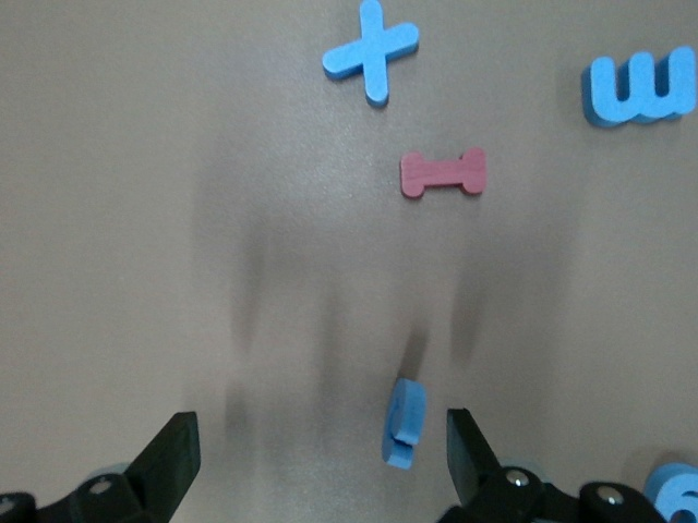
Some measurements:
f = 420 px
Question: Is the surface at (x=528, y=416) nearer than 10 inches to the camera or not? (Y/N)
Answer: Y

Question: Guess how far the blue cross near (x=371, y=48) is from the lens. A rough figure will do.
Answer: Its depth is about 6 inches.

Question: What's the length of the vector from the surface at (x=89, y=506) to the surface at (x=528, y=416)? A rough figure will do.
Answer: Estimated: 6 inches.

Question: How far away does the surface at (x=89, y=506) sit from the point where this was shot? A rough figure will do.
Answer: That's 4 inches.

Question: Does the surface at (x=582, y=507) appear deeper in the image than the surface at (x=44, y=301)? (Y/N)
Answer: N

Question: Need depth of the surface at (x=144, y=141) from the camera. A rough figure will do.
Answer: Depth: 7 inches.

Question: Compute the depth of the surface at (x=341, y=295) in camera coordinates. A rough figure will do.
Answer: Approximately 7 inches.

